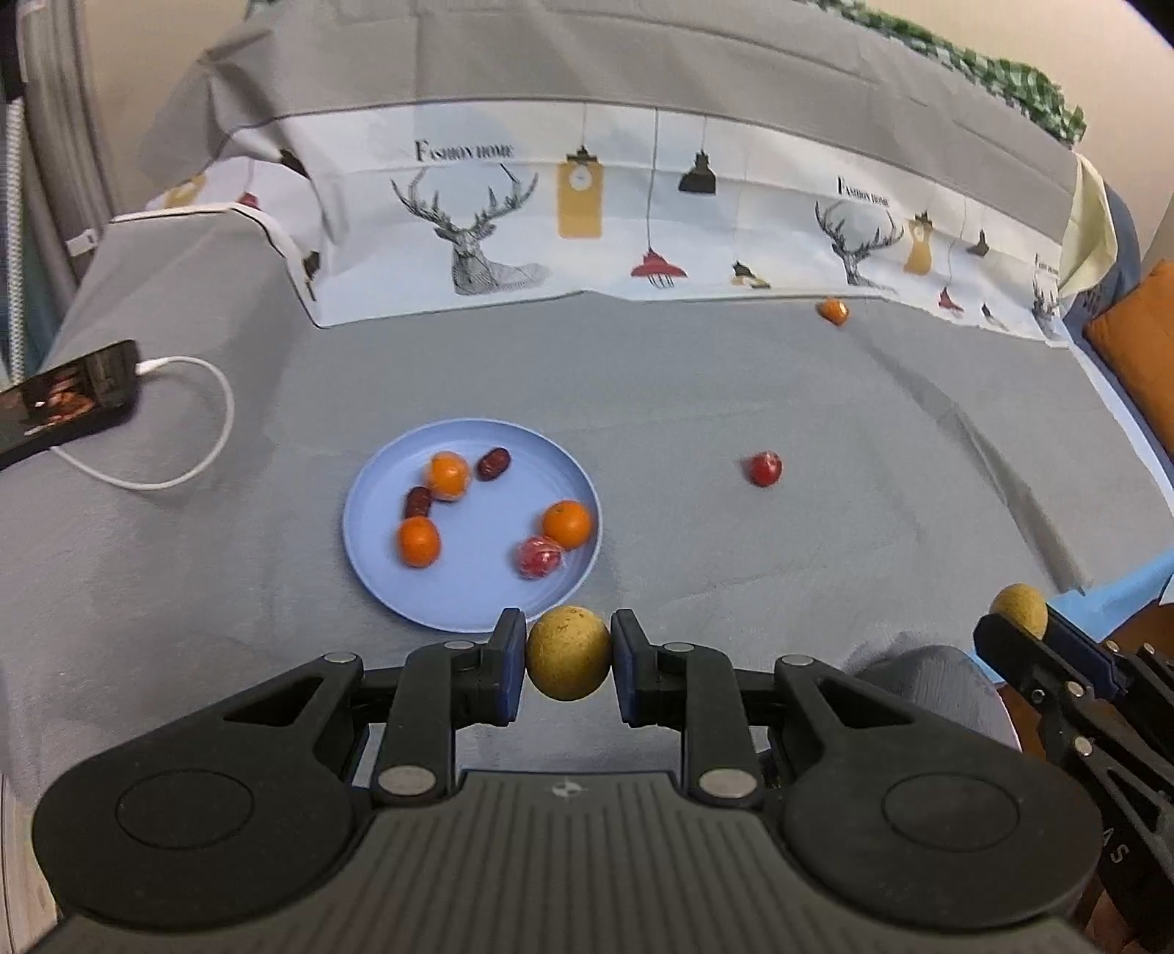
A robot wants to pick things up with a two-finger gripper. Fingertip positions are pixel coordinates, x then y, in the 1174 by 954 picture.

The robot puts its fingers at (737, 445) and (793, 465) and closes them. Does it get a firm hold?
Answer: No

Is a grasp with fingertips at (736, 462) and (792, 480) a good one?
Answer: Yes

